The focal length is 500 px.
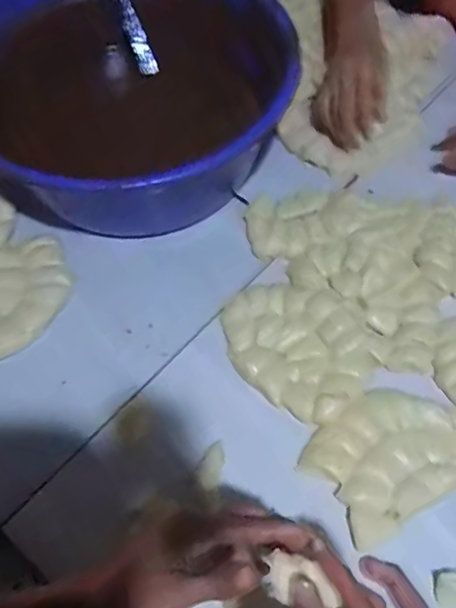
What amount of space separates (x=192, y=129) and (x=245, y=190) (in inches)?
6.71

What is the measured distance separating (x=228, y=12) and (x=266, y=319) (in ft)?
1.372

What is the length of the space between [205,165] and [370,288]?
244 mm

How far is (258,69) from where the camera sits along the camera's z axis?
0.768m

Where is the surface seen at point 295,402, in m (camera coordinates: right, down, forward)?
(0.076, 0.113, 0.549)

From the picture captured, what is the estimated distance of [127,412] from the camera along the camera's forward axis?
1.794ft

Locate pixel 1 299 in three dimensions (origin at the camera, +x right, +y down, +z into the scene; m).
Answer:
(-0.274, 0.000, 0.627)

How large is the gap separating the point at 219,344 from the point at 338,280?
0.551 ft

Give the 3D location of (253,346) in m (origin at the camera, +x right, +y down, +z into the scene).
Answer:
(0.031, 0.053, 0.581)

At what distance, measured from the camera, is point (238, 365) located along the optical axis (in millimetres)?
578

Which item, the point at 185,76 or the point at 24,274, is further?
the point at 185,76

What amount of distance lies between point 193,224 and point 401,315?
0.967ft

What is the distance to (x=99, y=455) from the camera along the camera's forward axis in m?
0.534

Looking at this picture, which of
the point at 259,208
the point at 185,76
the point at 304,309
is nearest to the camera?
the point at 304,309

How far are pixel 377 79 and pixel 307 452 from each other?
483 mm

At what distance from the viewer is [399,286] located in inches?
24.71

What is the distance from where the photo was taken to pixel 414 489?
1.602ft

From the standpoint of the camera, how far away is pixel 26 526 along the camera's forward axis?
502mm

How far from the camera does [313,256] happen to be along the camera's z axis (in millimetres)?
652

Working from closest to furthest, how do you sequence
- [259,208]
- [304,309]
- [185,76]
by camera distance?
[304,309] → [259,208] → [185,76]

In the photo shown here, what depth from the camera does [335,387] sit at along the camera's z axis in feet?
1.820

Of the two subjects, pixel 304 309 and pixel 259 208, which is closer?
pixel 304 309
